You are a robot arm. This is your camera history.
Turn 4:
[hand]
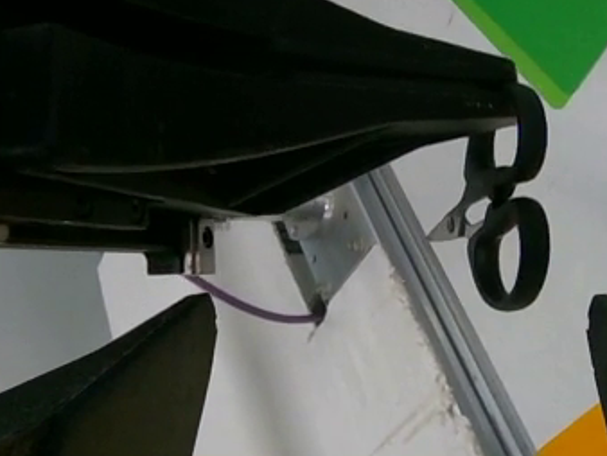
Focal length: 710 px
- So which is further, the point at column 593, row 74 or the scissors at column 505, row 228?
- It would be the point at column 593, row 74.
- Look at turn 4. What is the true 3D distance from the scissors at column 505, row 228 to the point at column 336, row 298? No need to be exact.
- About 42 cm.
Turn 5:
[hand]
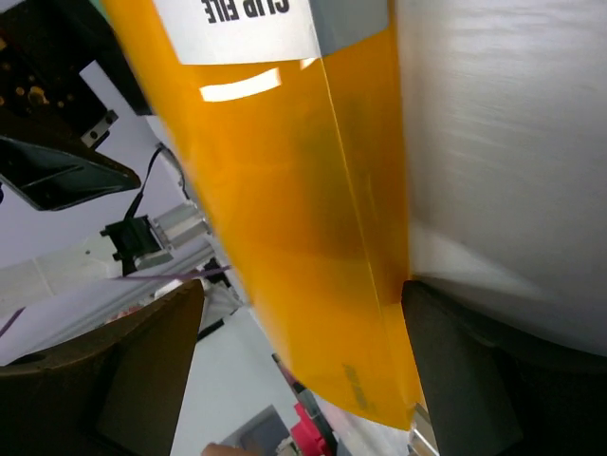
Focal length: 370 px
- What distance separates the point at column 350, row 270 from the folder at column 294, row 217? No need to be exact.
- Estimated: 3 cm.
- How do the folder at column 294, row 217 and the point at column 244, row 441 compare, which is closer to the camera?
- Looks like the folder at column 294, row 217.
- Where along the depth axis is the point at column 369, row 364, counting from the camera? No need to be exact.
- Depth: 17 cm.
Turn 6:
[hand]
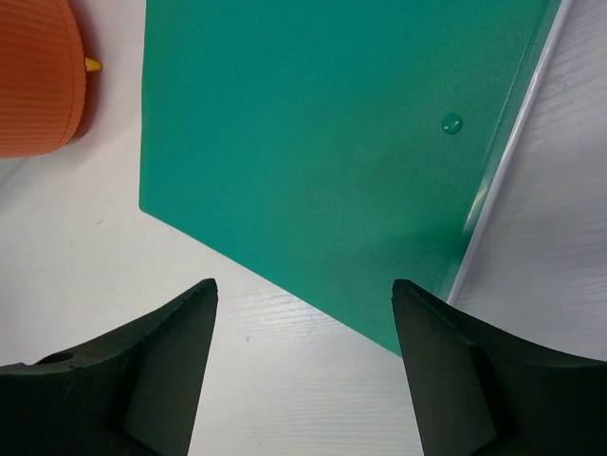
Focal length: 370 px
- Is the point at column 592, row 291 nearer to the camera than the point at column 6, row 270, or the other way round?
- That would be the point at column 592, row 291.
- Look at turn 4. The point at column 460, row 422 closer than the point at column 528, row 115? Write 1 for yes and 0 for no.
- 0
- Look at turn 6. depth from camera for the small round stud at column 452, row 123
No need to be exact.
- The camera is 16 cm from the small round stud at column 452, row 123.
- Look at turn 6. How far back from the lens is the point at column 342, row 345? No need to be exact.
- Its depth is about 22 cm.
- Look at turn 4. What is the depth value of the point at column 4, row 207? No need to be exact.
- I'd say 12 cm.
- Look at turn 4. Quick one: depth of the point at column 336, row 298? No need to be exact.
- 60 cm, roughly.
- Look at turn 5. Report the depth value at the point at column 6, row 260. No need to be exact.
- Its depth is about 78 cm.
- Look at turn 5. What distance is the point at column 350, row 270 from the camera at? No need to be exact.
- The camera is 14 cm from the point at column 350, row 270.
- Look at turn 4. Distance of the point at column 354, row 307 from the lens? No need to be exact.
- Roughly 57 cm.
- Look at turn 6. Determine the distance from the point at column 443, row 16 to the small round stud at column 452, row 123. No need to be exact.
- approx 4 cm
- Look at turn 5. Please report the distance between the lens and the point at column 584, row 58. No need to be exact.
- It's roughly 6 cm from the lens.
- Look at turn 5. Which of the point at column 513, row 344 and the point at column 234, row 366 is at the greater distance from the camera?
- Farther: the point at column 234, row 366
